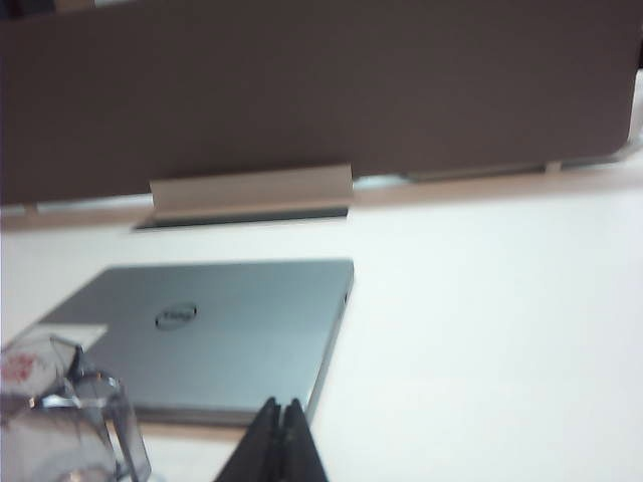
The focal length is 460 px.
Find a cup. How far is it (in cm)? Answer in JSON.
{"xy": [60, 423], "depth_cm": 24.0}
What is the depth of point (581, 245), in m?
0.51
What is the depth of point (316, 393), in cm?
34.7
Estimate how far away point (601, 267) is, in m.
0.46
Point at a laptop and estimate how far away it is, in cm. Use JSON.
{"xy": [242, 332], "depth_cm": 41.1}
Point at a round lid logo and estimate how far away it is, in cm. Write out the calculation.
Location: (176, 317)
Edges: (153, 323), (198, 311)
Size in pixels = √((198 − 153)² + (323 − 311)²) = 47 px
Actual size ≈ 4.4 cm
Depth = focal length × actual size ÷ size in pixels = 460 × 4.4 ÷ 47 = 43.1 cm
